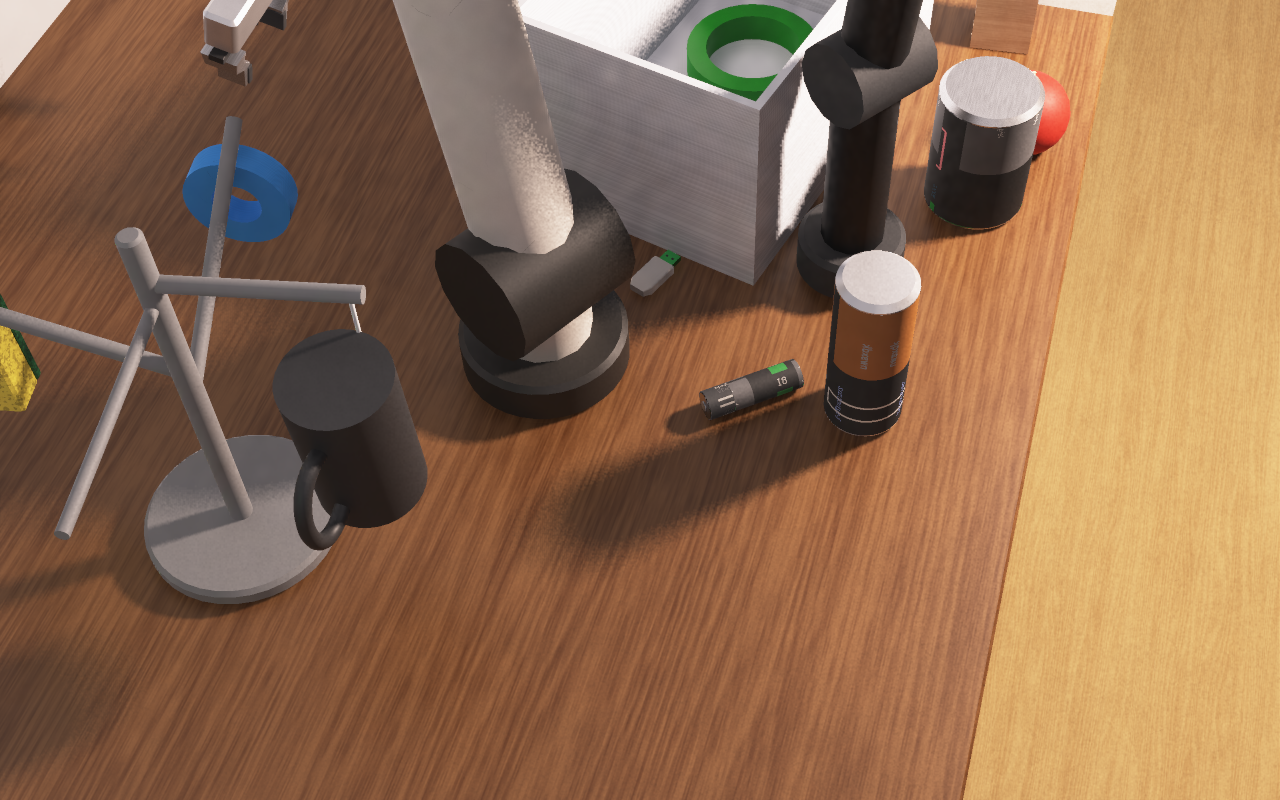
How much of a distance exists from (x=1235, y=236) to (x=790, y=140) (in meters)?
1.207

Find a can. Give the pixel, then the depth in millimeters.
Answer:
(870, 341), 1002 millimeters

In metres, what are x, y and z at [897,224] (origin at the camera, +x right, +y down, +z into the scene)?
(0.186, -0.126, 1.157)

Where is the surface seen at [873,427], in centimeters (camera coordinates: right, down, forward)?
(15.6, 1.8, 107.3)

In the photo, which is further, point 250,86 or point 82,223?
point 250,86

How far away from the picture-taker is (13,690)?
3.244ft

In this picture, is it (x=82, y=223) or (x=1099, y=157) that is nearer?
(x=82, y=223)

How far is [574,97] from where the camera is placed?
1128 millimetres

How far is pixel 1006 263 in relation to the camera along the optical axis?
46.35 inches

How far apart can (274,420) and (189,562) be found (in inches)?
5.06

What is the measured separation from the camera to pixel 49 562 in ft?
3.429

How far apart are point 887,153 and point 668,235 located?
18.8cm

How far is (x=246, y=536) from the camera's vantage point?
103.6cm

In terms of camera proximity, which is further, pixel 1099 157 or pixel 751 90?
pixel 1099 157

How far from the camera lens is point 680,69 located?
1.315 m

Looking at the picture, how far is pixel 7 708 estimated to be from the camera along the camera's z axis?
981 mm

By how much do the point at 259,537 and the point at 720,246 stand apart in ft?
1.260

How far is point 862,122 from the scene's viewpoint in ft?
3.416
